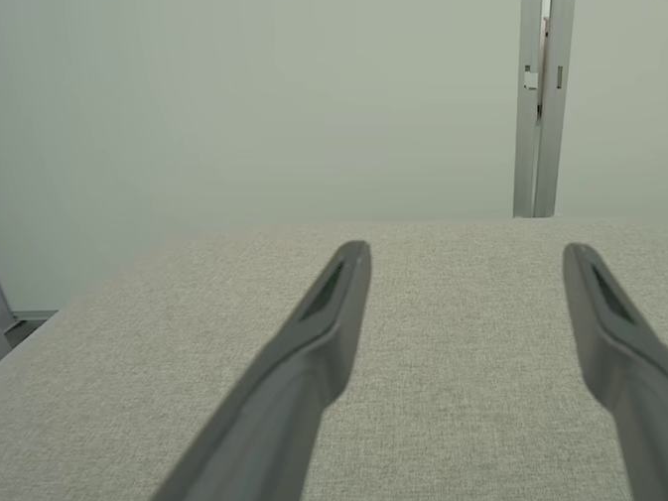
- Guess how far the spot at pixel <187, 108> is from the lens. In mm, please. Roughly is fine. Tell me briefly.
- It's about 855 mm away.
- Guess how far the spot at pixel <555, 222> is from the lens. In mm, please. Roughly is fine. Tell me briefly.
- It's about 492 mm away.
- Guess how far the spot at pixel <440, 438> is from the lens. In mm, please. Roughly is fine. Tell me briefly.
- It's about 267 mm away.
- Guess how far the spot at pixel <58, 92> is from the lens. In mm, please. Roughly is fine. Tell me briefly.
- It's about 884 mm away.
